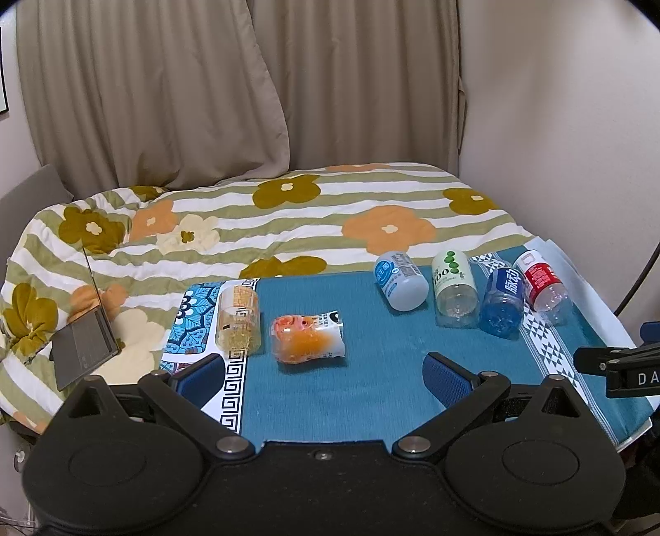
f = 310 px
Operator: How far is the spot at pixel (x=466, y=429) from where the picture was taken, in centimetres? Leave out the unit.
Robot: 6.6
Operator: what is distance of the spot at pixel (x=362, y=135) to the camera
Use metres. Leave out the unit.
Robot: 1.400
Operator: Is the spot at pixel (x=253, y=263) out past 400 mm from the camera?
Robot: Yes
